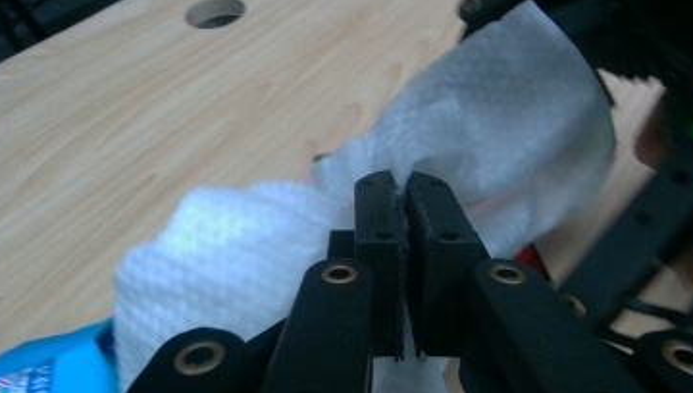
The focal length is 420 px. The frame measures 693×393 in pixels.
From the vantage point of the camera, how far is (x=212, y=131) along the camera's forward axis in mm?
267

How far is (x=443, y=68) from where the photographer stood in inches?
4.06

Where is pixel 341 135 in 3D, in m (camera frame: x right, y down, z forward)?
(-0.003, -0.037, 0.257)

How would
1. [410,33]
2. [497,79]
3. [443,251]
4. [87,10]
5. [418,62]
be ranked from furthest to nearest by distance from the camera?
1. [87,10]
2. [410,33]
3. [418,62]
4. [497,79]
5. [443,251]

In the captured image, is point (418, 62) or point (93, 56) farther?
point (93, 56)

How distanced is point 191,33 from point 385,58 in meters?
0.158

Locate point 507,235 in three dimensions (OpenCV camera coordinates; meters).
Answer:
(0.039, 0.009, 0.099)

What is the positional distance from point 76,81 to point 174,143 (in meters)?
0.110

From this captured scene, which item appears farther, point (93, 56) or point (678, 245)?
point (93, 56)

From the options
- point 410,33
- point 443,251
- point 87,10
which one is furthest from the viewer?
point 87,10

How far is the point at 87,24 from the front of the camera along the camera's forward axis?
0.351 meters

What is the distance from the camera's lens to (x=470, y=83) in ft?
0.330

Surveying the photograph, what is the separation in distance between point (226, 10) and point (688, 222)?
0.374m

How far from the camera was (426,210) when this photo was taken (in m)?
0.083

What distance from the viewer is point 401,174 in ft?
0.328

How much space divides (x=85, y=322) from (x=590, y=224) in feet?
0.820

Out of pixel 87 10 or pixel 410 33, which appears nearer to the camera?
pixel 410 33

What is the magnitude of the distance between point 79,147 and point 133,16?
5.89 inches

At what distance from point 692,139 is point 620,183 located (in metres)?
0.164

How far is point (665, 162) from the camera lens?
8.1 centimetres

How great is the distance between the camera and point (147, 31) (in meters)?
0.340

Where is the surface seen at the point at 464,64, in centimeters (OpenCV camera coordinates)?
(2.9, -3.2, 10.1)

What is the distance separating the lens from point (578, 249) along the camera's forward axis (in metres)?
0.201
